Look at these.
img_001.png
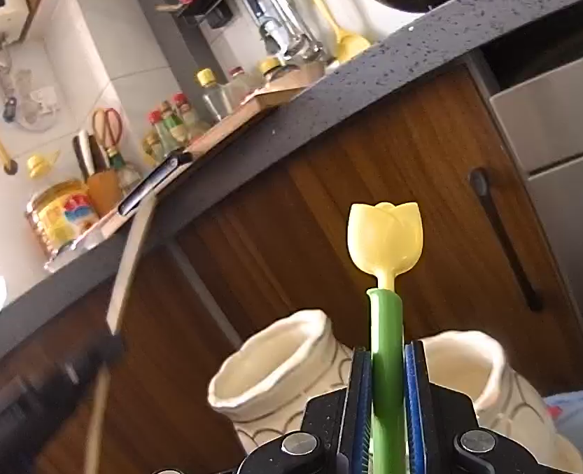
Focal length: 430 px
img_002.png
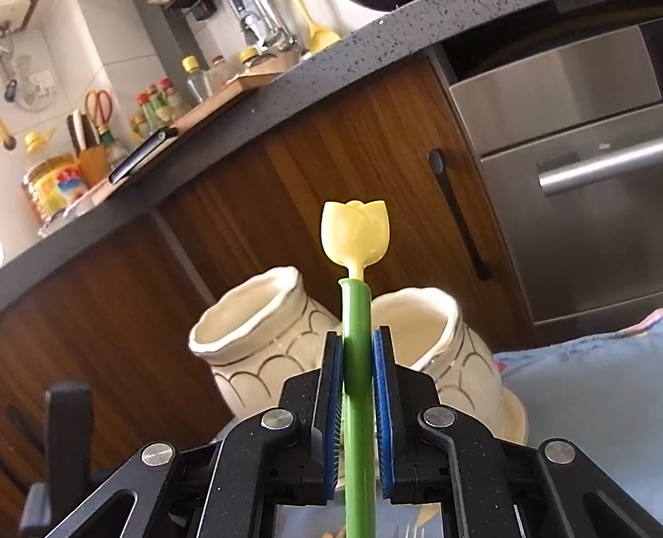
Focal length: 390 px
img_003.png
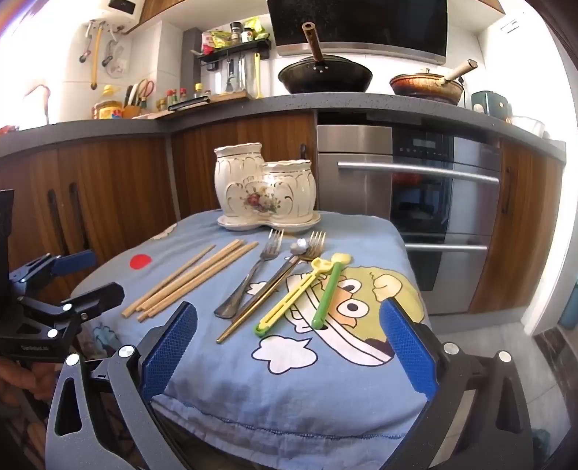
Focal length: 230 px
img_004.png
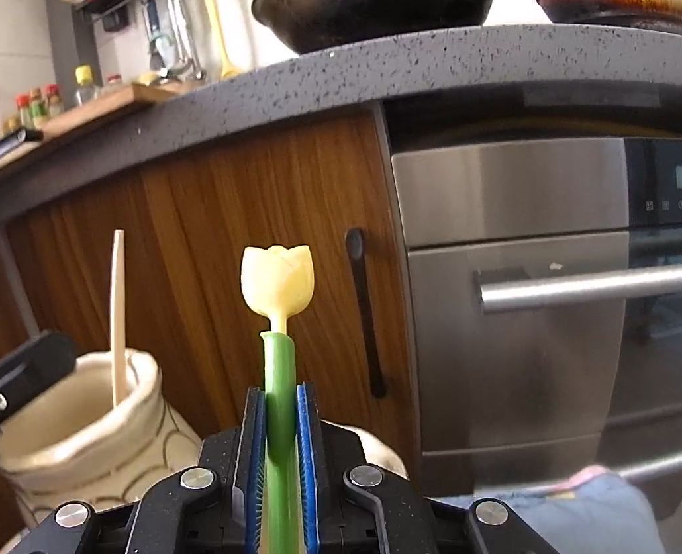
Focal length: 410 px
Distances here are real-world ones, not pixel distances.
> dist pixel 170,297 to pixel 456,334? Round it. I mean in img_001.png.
48 centimeters
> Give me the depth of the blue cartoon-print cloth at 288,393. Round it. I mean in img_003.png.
12 centimeters
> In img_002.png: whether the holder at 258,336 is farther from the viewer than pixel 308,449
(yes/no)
yes
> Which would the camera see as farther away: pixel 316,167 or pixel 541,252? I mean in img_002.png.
pixel 316,167
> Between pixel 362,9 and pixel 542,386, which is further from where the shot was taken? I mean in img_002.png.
pixel 362,9
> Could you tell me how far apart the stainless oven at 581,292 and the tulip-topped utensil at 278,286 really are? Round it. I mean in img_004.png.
24 centimeters
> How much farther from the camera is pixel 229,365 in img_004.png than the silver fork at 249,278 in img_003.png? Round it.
14 centimeters
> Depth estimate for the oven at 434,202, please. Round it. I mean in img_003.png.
54 centimeters
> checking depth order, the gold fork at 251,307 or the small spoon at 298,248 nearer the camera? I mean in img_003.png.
the gold fork
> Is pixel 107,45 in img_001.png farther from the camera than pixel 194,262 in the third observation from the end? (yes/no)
yes
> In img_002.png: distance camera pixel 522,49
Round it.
29 centimeters
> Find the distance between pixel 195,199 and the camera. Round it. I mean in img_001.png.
52 centimeters
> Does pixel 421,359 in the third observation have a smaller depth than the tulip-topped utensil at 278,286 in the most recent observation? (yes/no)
yes
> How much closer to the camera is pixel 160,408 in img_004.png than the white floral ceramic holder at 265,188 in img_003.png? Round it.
21 centimeters
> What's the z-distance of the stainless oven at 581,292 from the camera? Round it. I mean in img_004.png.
26 centimeters
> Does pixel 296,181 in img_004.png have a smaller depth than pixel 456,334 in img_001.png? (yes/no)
no
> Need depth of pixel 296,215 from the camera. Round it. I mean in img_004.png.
33 centimeters
